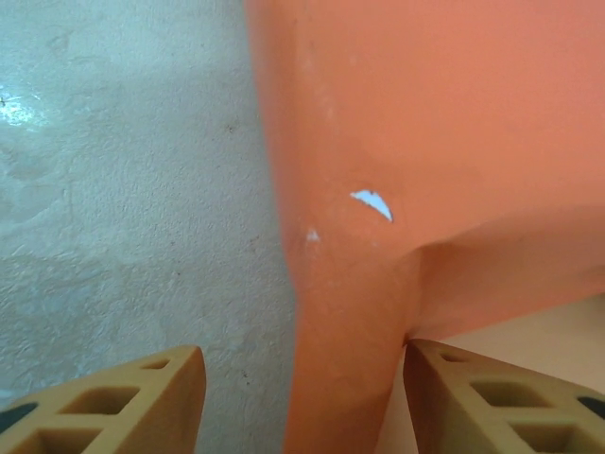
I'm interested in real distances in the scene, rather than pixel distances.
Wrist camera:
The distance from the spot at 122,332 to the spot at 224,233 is 4.5 centimeters.
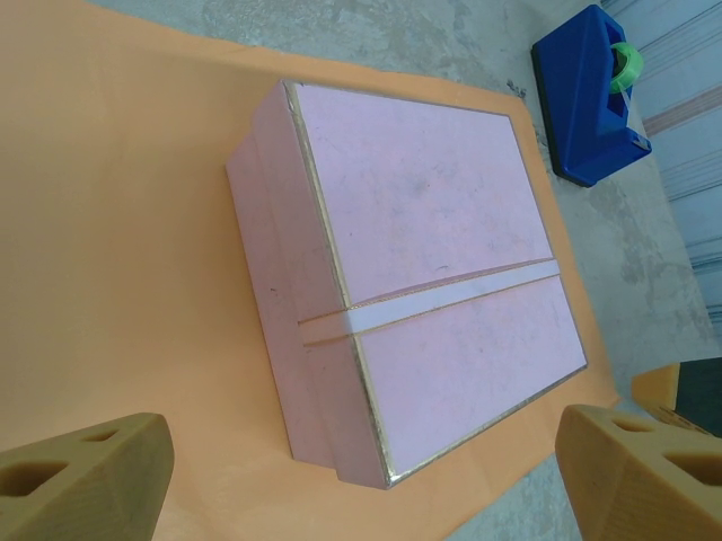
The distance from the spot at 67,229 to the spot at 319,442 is 12.9 centimeters.
